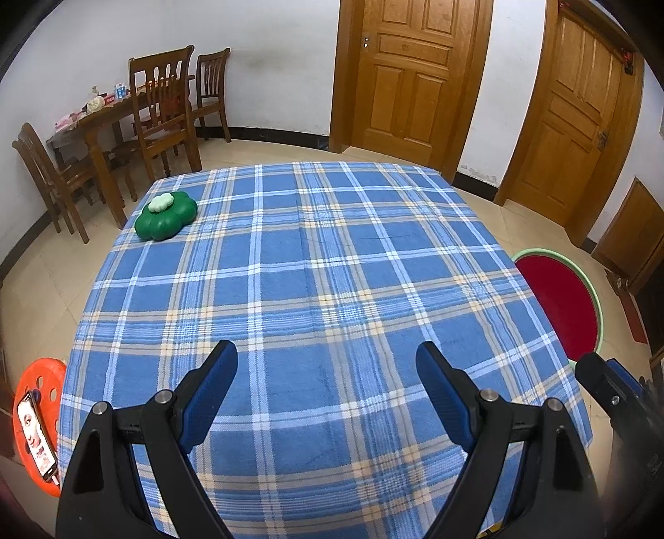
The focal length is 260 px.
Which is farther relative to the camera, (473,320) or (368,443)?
(473,320)

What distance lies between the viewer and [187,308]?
0.22 meters

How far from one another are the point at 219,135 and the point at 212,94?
0.45m

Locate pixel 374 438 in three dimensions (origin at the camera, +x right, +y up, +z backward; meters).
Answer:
(0.033, -0.120, -0.156)

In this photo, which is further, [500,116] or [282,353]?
[500,116]

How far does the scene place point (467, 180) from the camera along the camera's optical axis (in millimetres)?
1570

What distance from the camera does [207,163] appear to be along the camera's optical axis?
171.8cm

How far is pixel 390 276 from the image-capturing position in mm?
263

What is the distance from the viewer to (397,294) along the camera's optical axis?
24.7 cm

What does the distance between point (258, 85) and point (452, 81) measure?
1.50 meters

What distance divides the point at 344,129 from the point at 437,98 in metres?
0.77

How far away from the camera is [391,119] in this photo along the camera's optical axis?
66.27 inches

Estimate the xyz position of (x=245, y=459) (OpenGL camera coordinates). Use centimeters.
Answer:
(-6.0, -13.2, -13.9)

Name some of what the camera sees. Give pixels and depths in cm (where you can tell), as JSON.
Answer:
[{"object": "blue plaid cloth", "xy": [316, 290], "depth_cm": 24.5}, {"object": "phone", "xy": [35, 427]}]

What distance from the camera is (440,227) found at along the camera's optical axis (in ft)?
1.07

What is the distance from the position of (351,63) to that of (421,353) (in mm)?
1977

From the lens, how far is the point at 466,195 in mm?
1589

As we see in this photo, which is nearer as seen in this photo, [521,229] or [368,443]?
[368,443]
